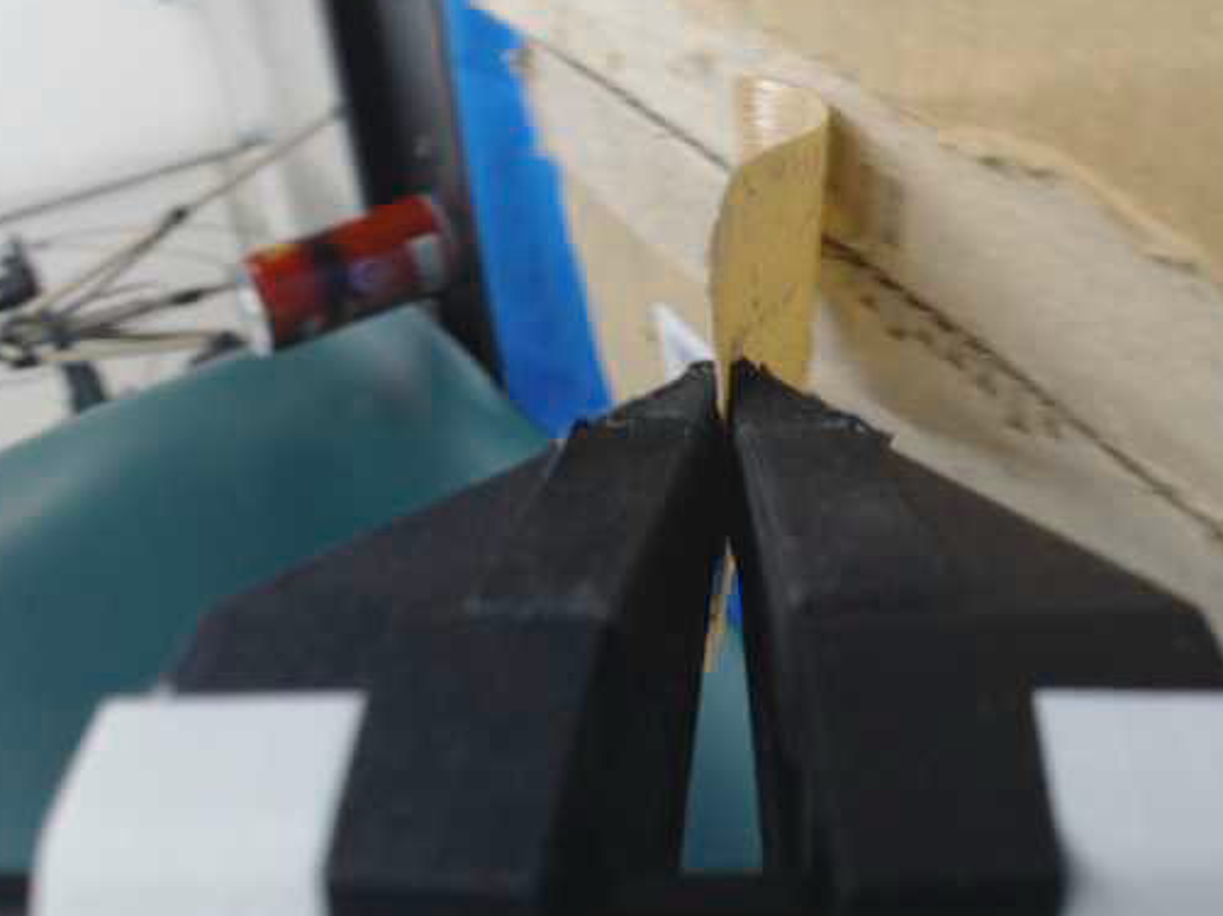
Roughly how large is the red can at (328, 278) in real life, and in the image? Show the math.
Real size ≈ 11.1 cm
Edge pixels: (248, 307), (453, 235)
Size in the image = √((453 - 248)² + (307 - 235)²) = 217 px
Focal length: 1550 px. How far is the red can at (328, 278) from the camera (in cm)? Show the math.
Distance from the camera = focal length × real size / size in the image = 1550 × 11.1 / 217 = 79.3 cm
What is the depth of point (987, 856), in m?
0.062
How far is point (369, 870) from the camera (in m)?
0.061
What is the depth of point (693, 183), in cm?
22.0
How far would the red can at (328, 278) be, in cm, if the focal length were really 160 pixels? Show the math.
Distance from the camera = focal length × real size / size in the image = 160 × 11.1 / 217 = 8.2 cm
